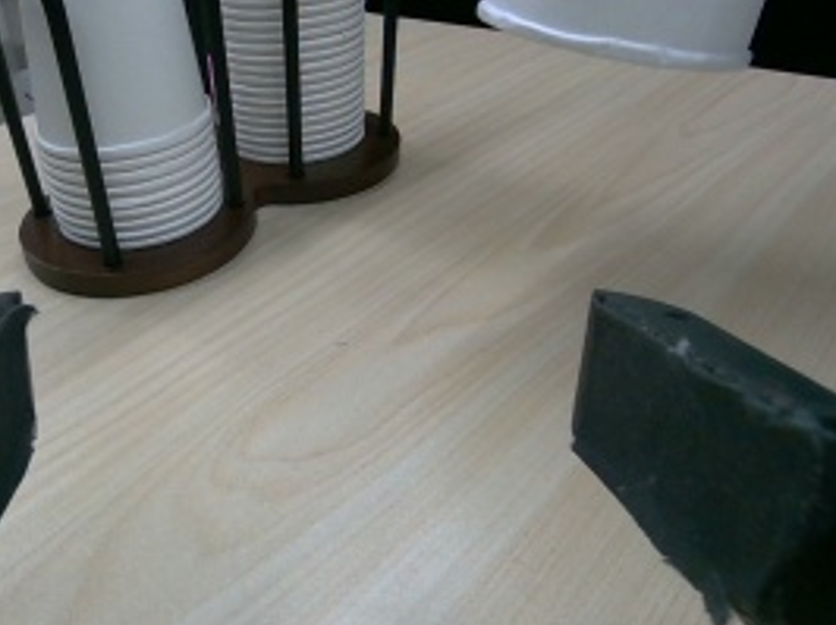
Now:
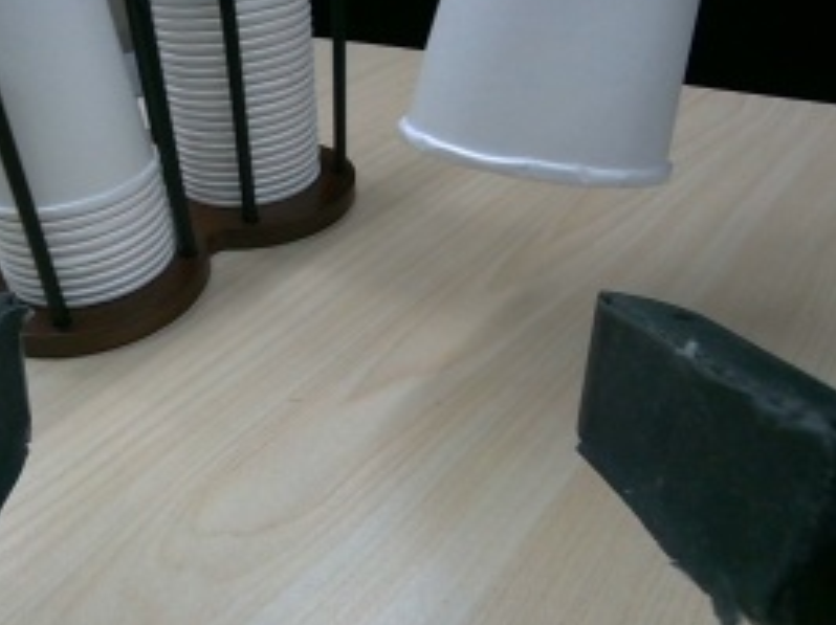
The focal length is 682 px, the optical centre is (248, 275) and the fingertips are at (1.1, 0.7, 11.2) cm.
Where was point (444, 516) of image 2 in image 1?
[489, 451]
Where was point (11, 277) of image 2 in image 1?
[63, 218]
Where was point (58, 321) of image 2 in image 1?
[110, 261]
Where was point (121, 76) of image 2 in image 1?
[183, 24]
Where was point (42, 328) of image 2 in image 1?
[94, 267]
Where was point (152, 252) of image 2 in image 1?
[202, 199]
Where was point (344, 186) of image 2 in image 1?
[388, 149]
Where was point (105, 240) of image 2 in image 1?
[159, 183]
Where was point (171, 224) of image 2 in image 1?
[220, 174]
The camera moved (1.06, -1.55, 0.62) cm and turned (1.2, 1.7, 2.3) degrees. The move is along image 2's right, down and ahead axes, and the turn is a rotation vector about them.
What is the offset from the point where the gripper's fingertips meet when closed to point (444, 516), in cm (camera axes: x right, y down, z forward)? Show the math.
Same point in image 1: (489, 451)
Lens distortion: small
Corrected for the turn = (489, 451) rotated by (-1.2, -1.7, -2.3) degrees = (475, 455)
Shift in y = 455 - 516 = -61 px
Pixels from centre = 455 - 275 = 180 px
Depth = (focal length * move down - pixels from centre * move ahead) / shift = (682 * (-1.55) - 180 * 0.62) / (-61) = (-1057.1 - 111.6) / (-61) = -1168.7 / (-61) = 19.2 cm
Right of the camera = (x - centre x) * depth / focal length = (444 - 248) * 19.2 / 682 = 5.5 cm
Down from the camera = (y - centre y) * depth / focal length = (516 - 275) * 19.2 / 682 = 6.8 cm
Offset = (right, down, depth) - fingertips = (5.5, 6.8, 19.2) - (1.1, 0.7, 11.2) = (4.4, 6.1, 8.0) cm
Is that point where the fingertips would close? no
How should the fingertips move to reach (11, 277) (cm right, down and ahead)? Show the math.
Same point in image 1: (63, 218)
Lens distortion: small
Corrected for the turn = (63, 218) rotated by (-1.2, -1.7, -2.3) degrees = (40, 240)
Shift in y = 240 - 277 = -37 px
Pixels from centre = 240 - 275 = -35 px
Depth = (focal length * move down - pixels from centre * move ahead) / shift = (682 * (-1.55) - (-35) * 0.62) / (-37) = (-1057.1 - (-21.7)) / (-37) = -1035.4 / (-37) = 28.0 cm
Right of the camera = (x - centre x) * depth / focal length = (11 - 248) * 28.0 / 682 = -9.7 cm
Down from the camera = (y - centre y) * depth / focal length = (277 - 275) * 28.0 / 682 = 0.1 cm
Offset = (right, down, depth) - fingertips = (-9.7, 0.1, 28.0) - (1.1, 0.7, 11.2) = (-10.8, -0.6, 16.8) cm
Is that point where the fingertips would close? no
